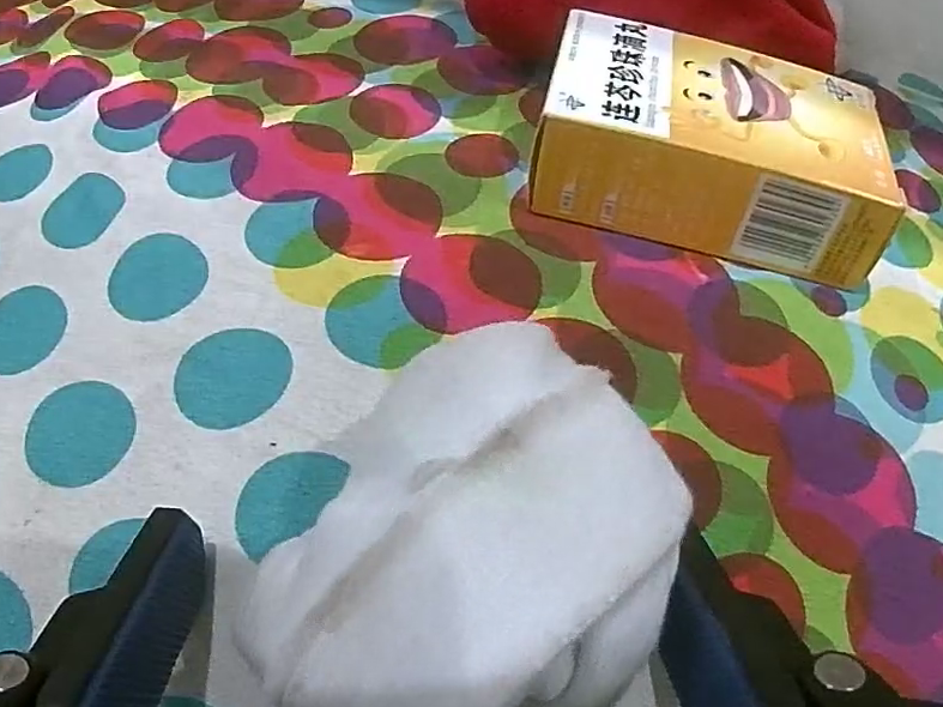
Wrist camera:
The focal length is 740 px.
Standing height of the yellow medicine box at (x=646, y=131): 3cm
